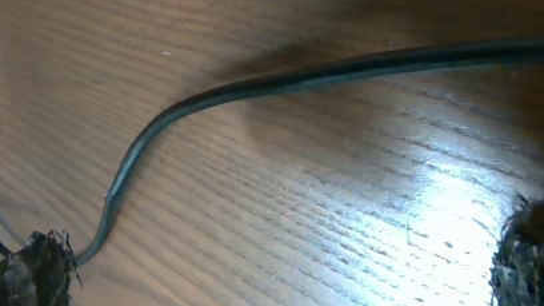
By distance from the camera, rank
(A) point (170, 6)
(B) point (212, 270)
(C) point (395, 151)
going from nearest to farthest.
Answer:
(C) point (395, 151)
(A) point (170, 6)
(B) point (212, 270)

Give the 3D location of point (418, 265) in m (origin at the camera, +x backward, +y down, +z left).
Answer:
(-0.111, 0.028, -0.037)

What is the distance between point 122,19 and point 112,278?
11.6 cm

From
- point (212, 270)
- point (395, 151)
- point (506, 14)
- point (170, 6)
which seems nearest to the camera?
point (506, 14)

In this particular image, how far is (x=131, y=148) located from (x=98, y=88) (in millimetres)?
34

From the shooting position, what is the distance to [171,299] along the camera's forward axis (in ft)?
0.580

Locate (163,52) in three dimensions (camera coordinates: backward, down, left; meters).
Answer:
(-0.141, -0.033, 0.036)

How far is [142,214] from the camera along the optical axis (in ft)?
0.565

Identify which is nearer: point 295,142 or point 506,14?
point 506,14

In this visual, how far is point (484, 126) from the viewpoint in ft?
0.305

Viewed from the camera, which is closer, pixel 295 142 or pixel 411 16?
pixel 411 16

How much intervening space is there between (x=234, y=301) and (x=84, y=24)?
0.116m

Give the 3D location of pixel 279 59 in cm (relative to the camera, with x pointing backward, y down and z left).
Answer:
(-11.7, -2.6, -0.2)

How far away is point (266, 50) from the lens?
0.119 meters

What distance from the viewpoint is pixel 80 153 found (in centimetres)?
18.6

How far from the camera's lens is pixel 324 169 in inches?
4.68

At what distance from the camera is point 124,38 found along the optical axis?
0.151 meters

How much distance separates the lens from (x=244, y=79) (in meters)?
0.126

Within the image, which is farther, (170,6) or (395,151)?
(170,6)

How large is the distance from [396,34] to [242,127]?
54mm

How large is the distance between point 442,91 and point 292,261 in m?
0.068

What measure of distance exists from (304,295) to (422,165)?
0.190 feet

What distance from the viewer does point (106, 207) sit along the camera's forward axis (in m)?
0.174
